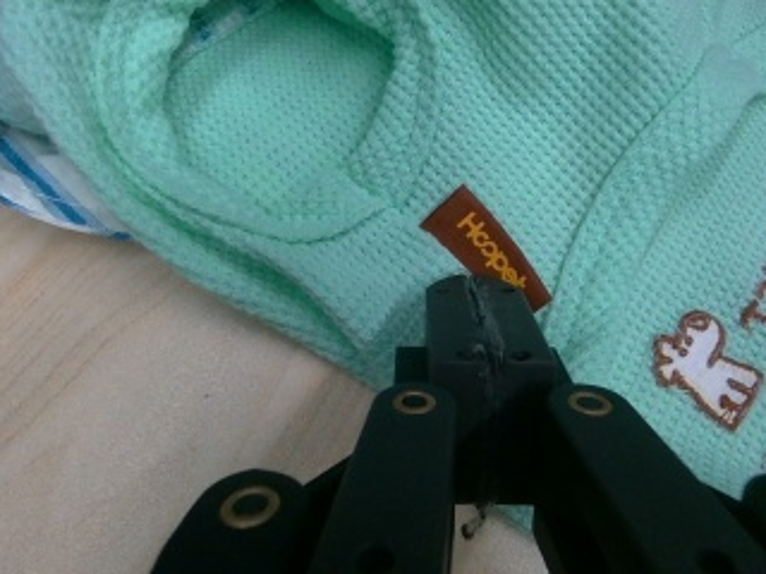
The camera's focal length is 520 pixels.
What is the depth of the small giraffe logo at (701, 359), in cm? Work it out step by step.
True size ~ 2.4 cm
Edge pixels: (664, 335), (754, 395)
Apparent size = sqrt((754 - 664)**2 + (395 - 335)**2) = 108 px
Depth = focal length * true size / apparent size = 520 * 2.4 / 108 = 11.6 cm
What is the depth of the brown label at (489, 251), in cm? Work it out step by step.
True size ~ 3.2 cm
Edge pixels: (441, 204), (543, 305)
Apparent size = sqrt((543 - 441)**2 + (305 - 204)**2) = 144 px
Depth = focal length * true size / apparent size = 520 * 3.2 / 144 = 11.6 cm
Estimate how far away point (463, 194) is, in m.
0.12
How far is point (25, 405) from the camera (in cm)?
10.5
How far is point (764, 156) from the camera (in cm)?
13.6
